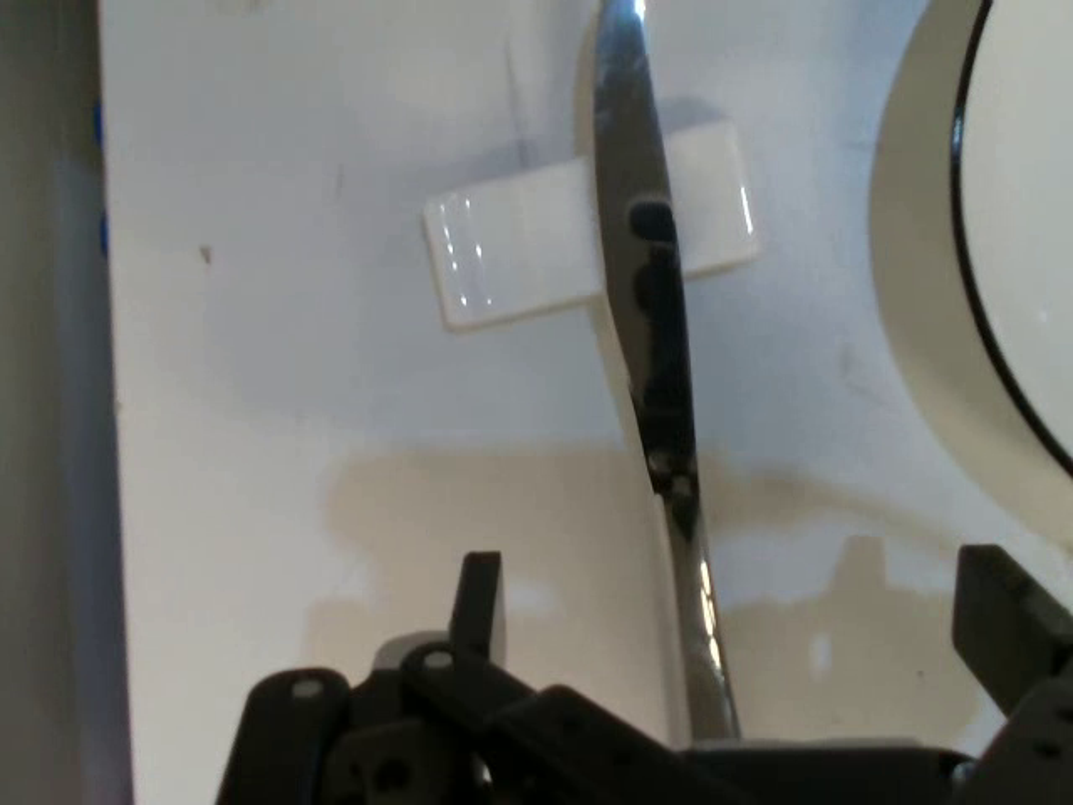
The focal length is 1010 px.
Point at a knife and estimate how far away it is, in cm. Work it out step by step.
Pixel: (642, 269)
Edge pixels: (627, 374), (689, 366)
Apparent span = √((689 − 627)² + (374 − 366)²) = 63 px
True span ≈ 1.4 cm
Depth = focal length × true span / apparent span = 1010 × 1.4 / 63 = 22.4 cm
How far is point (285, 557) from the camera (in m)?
0.25
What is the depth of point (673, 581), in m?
0.23
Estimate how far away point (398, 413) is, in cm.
24.6
